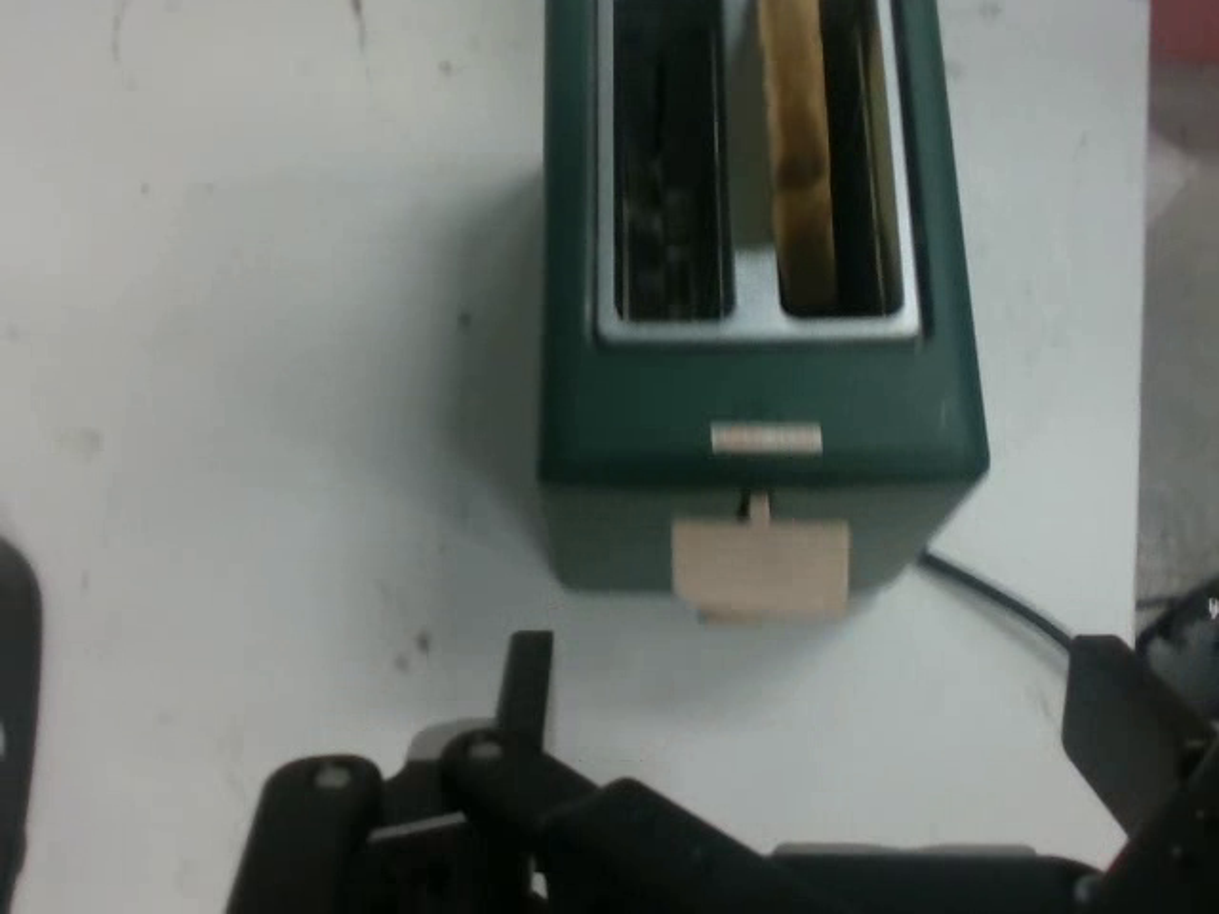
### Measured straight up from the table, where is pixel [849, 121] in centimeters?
14.4

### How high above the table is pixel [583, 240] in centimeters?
16.3

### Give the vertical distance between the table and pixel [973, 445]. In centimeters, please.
16.2

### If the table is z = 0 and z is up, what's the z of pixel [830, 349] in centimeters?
16.4

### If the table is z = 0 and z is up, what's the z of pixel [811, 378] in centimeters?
16.4

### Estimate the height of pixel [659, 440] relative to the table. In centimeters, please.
16.3

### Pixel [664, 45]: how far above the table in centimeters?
12.1

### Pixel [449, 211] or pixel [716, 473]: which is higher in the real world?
pixel [716, 473]

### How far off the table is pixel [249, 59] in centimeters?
0.0

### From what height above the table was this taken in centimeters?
46.7

